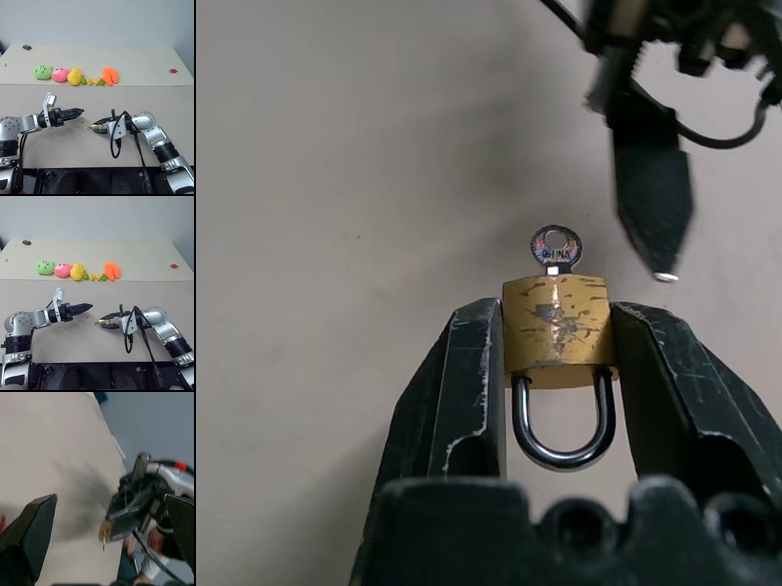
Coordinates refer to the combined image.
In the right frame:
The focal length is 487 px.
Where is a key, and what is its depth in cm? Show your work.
Location: (554, 247)
Opposite edges: (531, 249), (582, 249)
Apparent span = 582 − 531 = 51 px
Physical span ≈ 1.3 cm
Distance = focal length × physical span ÷ apparent span = 487 × 1.3 ÷ 51 = 12.4 cm
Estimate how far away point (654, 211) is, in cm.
17.0
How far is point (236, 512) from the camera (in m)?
0.114
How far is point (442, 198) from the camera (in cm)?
19.2
